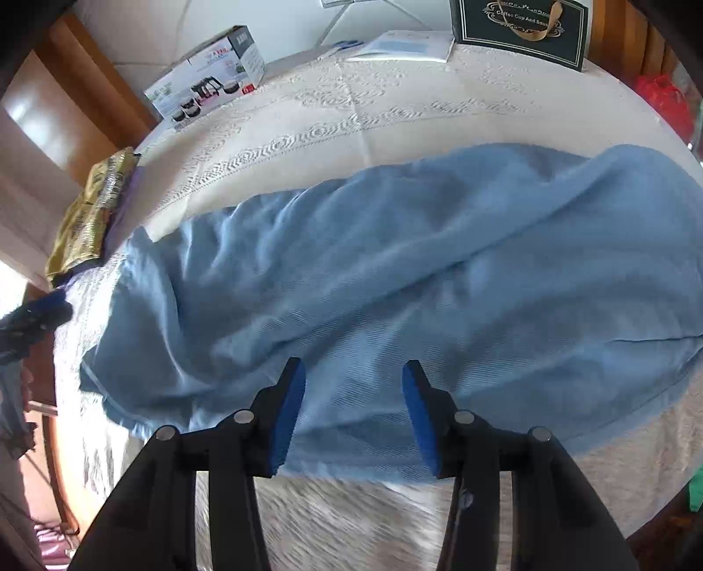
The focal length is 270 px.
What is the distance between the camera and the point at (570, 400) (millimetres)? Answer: 114 millimetres.
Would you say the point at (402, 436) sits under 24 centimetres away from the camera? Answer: Yes.
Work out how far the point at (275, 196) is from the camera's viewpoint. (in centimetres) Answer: 20.2 centimetres.
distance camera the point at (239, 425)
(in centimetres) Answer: 7.1 centimetres.
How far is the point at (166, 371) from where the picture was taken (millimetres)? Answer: 167 millimetres.
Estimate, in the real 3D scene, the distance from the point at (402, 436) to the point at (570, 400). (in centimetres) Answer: 10.6 centimetres.
